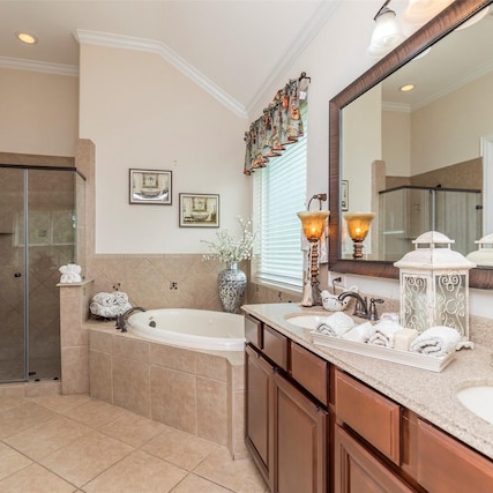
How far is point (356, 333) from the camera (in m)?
1.084
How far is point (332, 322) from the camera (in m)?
1.206
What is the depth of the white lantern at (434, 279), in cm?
114.9
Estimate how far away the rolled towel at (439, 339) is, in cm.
92.6
